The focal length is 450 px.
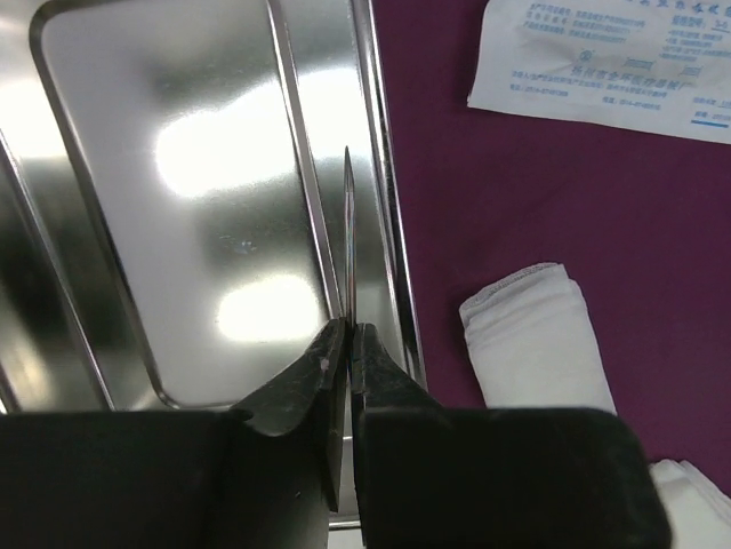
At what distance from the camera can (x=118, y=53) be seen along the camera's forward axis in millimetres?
164

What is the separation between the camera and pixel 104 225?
0.611 ft

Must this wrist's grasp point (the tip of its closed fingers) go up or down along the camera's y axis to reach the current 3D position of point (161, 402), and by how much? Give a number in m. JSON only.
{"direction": "down", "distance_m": 0.041}

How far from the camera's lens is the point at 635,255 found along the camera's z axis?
18.3 cm

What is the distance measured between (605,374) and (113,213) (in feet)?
0.740

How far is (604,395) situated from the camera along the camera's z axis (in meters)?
0.191

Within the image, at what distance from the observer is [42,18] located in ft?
0.529

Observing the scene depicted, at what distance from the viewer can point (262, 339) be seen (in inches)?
7.90

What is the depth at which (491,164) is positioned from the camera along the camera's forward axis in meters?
0.173

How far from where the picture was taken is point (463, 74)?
0.163 m

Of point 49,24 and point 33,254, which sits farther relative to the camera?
point 33,254

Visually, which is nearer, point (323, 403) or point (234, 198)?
point (323, 403)

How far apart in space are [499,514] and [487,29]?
163 millimetres

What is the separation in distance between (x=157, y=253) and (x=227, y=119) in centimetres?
6.5

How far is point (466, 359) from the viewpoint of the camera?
200 mm

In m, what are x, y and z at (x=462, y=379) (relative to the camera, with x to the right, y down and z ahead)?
(0.042, 0.045, 0.203)

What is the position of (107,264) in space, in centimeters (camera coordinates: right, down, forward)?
(-11.3, -0.7, 19.2)

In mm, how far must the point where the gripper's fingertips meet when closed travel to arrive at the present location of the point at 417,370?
62

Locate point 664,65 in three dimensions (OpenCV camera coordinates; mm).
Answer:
(103, -75, 154)

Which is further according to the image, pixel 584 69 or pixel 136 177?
pixel 136 177

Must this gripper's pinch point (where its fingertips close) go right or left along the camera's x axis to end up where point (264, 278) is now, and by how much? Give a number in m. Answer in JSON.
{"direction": "left", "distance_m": 0.039}

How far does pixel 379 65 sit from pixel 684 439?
21.7 centimetres

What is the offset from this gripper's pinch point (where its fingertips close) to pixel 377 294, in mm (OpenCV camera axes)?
(10, -10, 41)

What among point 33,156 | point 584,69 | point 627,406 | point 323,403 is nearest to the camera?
point 323,403

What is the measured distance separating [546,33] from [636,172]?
0.210ft

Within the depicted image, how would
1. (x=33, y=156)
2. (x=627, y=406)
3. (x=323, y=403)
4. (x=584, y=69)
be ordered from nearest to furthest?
(x=323, y=403) → (x=584, y=69) → (x=33, y=156) → (x=627, y=406)

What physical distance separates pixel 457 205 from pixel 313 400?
0.117m
